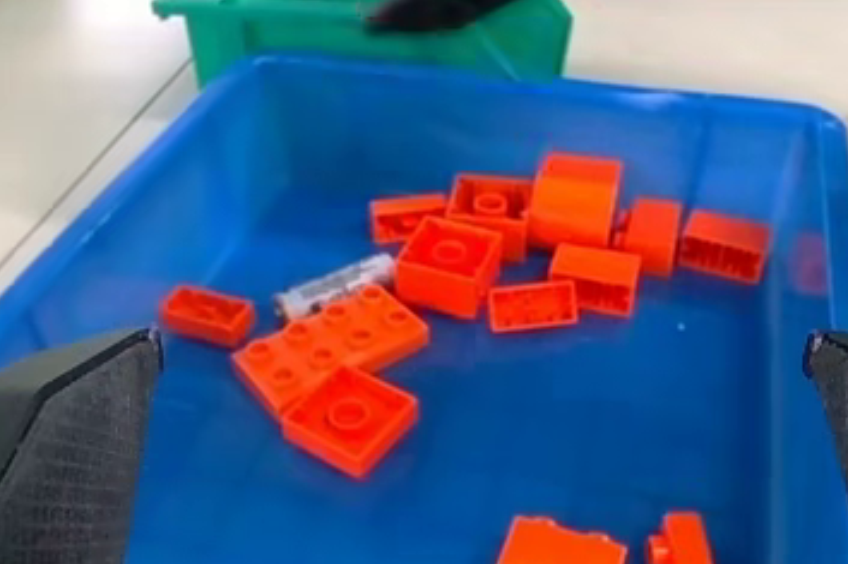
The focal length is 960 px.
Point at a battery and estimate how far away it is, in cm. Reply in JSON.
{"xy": [306, 298], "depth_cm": 32.6}
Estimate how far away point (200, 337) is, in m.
0.325
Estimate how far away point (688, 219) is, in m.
0.359
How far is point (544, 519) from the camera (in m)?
0.252
